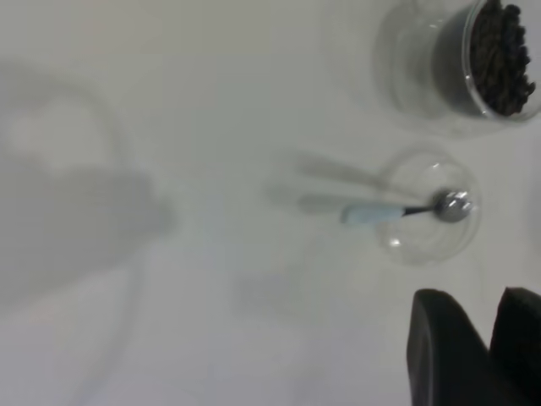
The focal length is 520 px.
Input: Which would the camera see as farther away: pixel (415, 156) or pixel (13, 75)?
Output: pixel (415, 156)
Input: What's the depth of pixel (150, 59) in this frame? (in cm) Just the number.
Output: 30.7
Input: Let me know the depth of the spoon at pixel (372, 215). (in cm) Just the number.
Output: 38.4
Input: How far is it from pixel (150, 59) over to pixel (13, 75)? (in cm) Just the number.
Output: 7.3
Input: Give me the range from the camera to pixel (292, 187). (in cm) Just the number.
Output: 35.4
